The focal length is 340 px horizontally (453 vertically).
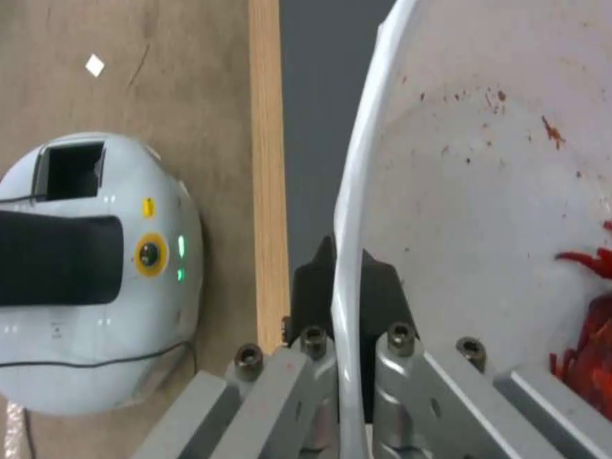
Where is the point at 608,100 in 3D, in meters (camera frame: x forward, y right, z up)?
(0.168, 0.155, 0.050)

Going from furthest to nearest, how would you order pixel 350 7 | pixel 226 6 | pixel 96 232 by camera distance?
pixel 226 6 → pixel 96 232 → pixel 350 7

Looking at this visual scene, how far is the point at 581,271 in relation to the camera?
18.2 cm

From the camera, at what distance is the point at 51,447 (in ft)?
3.498

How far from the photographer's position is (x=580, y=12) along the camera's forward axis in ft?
0.510

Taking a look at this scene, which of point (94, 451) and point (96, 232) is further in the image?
point (94, 451)

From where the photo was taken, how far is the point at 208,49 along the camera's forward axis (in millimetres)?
1205

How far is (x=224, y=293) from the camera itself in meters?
1.117

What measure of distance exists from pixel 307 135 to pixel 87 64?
1290 millimetres

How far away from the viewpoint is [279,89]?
328 mm

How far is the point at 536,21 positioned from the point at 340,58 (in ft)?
0.625

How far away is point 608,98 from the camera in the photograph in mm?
167

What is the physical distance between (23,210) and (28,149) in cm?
46.2

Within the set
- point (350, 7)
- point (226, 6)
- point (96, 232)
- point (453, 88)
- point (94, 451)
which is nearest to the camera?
point (453, 88)

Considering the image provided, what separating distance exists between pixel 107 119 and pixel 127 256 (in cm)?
56.2

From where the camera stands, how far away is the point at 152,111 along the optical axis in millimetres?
1196

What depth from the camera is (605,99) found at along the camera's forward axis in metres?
0.168

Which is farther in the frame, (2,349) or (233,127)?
(233,127)

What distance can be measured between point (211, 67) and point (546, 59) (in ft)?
3.896

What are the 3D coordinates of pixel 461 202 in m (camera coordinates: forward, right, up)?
(0.176, 0.082, 0.011)

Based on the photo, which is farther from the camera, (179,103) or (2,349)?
(179,103)

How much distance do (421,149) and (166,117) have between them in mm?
1186

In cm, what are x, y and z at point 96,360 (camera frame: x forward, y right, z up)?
(83.1, -51.3, -24.1)
